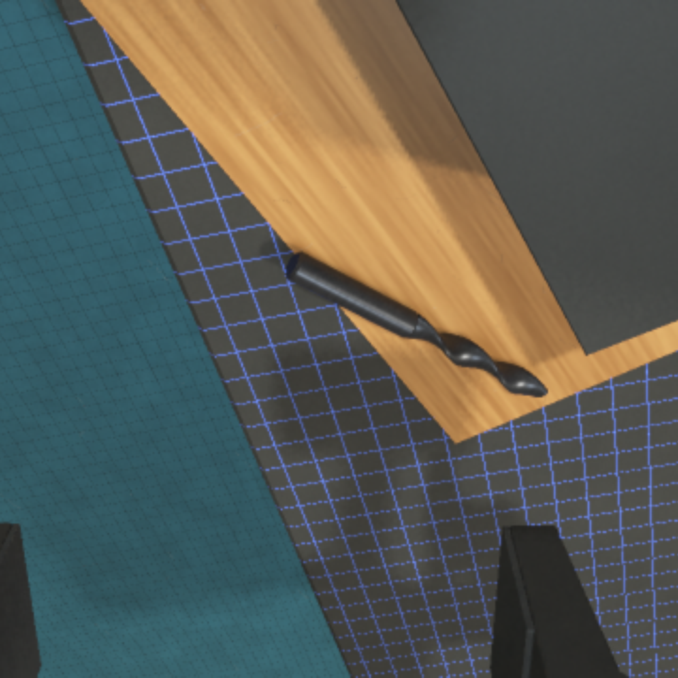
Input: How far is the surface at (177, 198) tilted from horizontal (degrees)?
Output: 0
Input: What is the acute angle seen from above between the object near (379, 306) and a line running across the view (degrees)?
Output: 35
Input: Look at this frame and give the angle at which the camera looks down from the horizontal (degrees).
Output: 47
